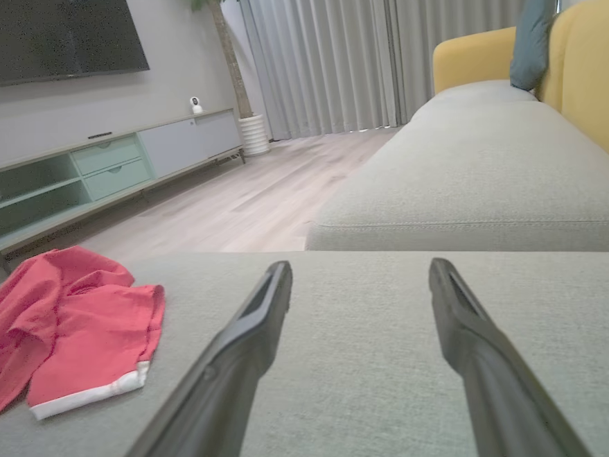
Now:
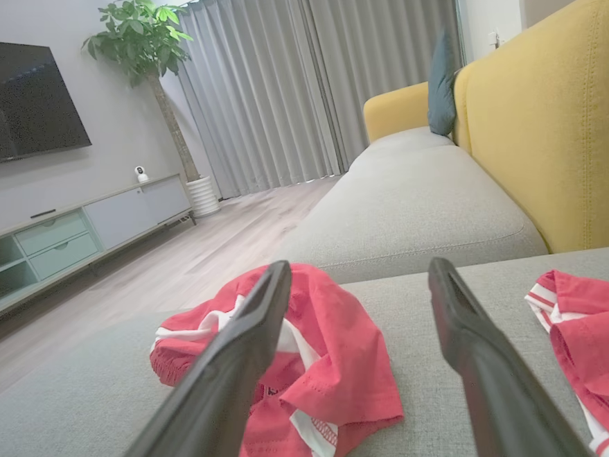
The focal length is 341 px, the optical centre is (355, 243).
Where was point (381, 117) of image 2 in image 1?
[452, 65]
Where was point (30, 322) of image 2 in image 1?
[84, 239]
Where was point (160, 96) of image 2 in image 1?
[220, 23]
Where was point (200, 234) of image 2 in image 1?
[248, 174]
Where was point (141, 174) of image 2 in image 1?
[196, 105]
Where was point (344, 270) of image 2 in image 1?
[409, 232]
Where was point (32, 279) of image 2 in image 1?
[87, 198]
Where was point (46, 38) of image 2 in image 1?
out of view
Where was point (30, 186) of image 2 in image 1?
[89, 107]
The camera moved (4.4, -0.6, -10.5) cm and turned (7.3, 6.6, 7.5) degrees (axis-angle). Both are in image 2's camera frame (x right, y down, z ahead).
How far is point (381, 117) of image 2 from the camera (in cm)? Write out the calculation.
In image 1: (452, 65)
Lens distortion: small
Without the rotation = (452, 65) rotated by (-7.3, -6.6, -7.5) degrees = (387, 112)
Disparity in x = 387 - 381 = 6 px, too small to triangulate
Depth ≈ 281.2 cm
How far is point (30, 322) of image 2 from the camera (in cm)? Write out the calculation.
In image 1: (84, 239)
Lens distortion: too large to triangulate
Depth ≈ 181.6 cm
